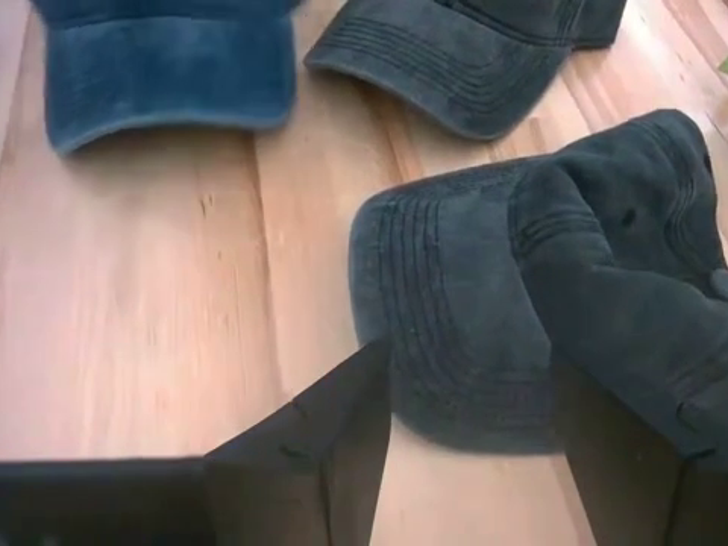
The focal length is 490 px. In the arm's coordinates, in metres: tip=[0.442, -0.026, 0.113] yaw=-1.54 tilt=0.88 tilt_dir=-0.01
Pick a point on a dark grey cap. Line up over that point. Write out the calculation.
Dark grey cap: pixel (601, 288)
Spot straight below the gripper: (441, 457)
Error right in the image ≈ 0.064 m
Error up in the image ≈ 0.059 m
Image right, in the arm's axes = (cos(yaw), sin(yaw)) = (cos(-1.54), sin(-1.54)) = (0.031, -1.000)
Image up, in the arm's axes = (-sin(yaw), cos(yaw)) = (1.000, 0.031)
Move = error right · image right + error up · image up = 0.064 · (0.031, -1.000) + 0.059 · (1.000, 0.031) = (0.061, -0.062) m
Target = tip + move = (0.442, -0.026) + (0.061, -0.062) = (0.503, -0.088) m
Length of the move = √(0.061² + (-0.062)²) = 0.087 m
Lined up before the move (within 0.02 m)? 0.087 ≥ 0.02, so no
